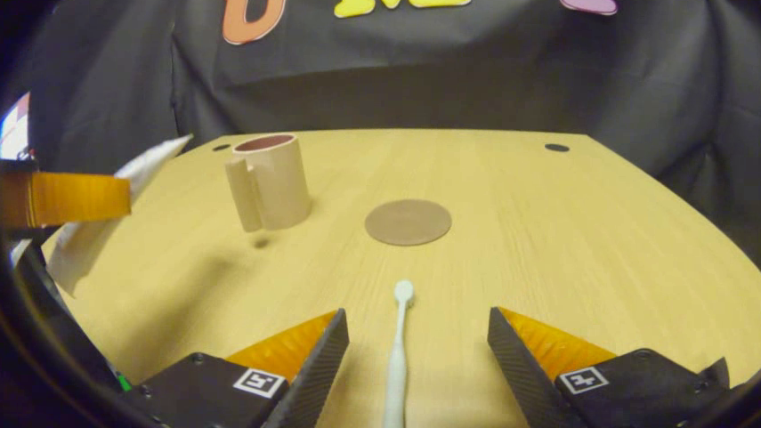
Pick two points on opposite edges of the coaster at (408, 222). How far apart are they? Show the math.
Physical size ≈ 8.9 cm
Edge pixels: (365, 222), (451, 222)
Size in pixels = 451 - 365 = 86 px
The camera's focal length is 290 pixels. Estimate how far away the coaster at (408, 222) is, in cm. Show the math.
Depth = focal length × physical size / size in pixels = 290 × 8.9 / 86 = 30.0 cm
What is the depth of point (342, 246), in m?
0.25
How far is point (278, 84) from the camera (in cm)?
69.5
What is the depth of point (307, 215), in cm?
30.7
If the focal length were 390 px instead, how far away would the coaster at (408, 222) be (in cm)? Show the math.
Depth = focal length × physical size / size in pixels = 390 × 8.9 / 86 = 40.4 cm
